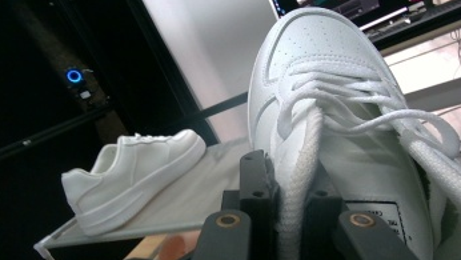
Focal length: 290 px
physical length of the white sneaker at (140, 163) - 24.7 centimetres
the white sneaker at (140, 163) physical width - 9.8 centimetres
